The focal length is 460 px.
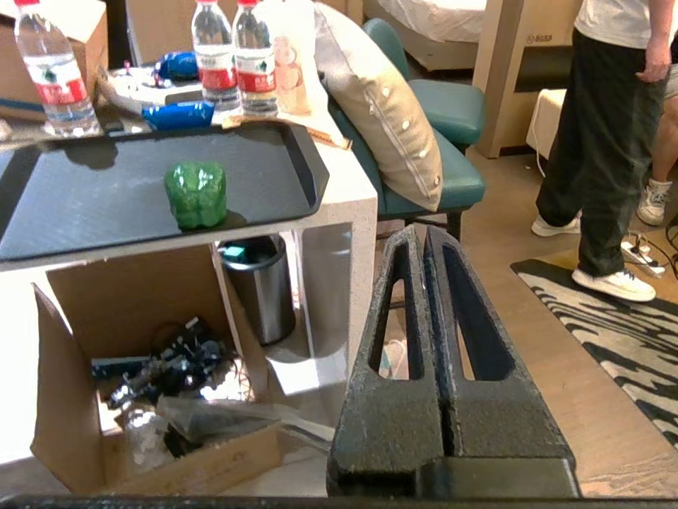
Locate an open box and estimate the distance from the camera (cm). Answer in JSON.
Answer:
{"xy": [140, 395], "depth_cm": 128.7}

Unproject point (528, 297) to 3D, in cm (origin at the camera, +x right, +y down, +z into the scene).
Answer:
(73.1, 16.4, 170.3)

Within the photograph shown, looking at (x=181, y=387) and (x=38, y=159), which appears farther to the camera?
(x=181, y=387)

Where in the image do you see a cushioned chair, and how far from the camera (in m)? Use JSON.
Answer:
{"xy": [460, 181], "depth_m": 1.180}

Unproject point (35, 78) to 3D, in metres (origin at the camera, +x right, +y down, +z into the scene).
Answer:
(-0.445, -0.260, 0.720)

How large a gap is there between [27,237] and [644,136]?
5.360 feet

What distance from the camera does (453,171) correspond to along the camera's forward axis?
3.918 feet

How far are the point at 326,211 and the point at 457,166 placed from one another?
679 mm

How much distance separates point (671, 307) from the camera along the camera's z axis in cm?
162.9

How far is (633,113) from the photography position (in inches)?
53.48

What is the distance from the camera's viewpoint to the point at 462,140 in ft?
4.84

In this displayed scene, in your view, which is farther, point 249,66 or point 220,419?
point 220,419

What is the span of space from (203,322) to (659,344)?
1.54 m

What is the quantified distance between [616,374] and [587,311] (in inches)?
11.19

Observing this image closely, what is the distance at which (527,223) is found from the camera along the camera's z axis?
2.05 meters

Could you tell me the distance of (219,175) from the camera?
0.56 metres

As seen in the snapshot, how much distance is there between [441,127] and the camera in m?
1.45

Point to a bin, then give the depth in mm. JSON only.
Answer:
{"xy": [262, 283], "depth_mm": 1354}

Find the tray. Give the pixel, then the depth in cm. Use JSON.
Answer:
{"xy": [70, 211], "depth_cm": 61.9}

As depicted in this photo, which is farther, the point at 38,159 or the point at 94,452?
the point at 94,452

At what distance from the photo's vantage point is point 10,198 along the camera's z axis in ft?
2.08
